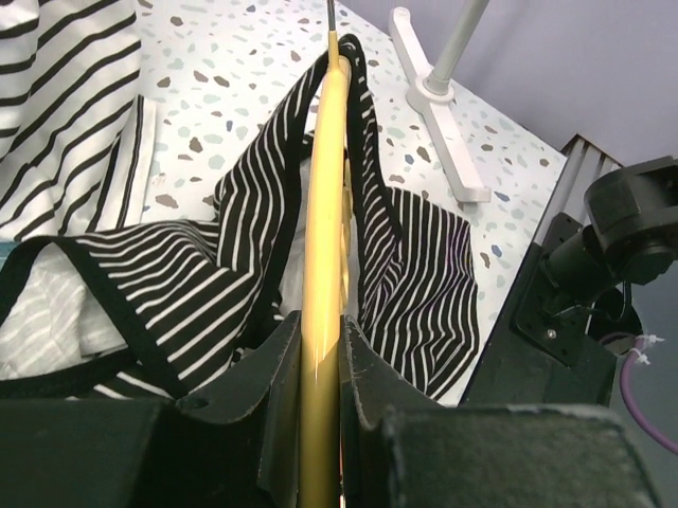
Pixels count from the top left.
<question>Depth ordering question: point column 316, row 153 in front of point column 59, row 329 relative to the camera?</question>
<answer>Yes.</answer>
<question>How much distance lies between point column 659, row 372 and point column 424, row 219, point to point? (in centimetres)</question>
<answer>I get 29.0 cm.</answer>
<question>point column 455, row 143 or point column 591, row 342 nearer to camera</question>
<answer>Point column 591, row 342 is closer to the camera.</answer>
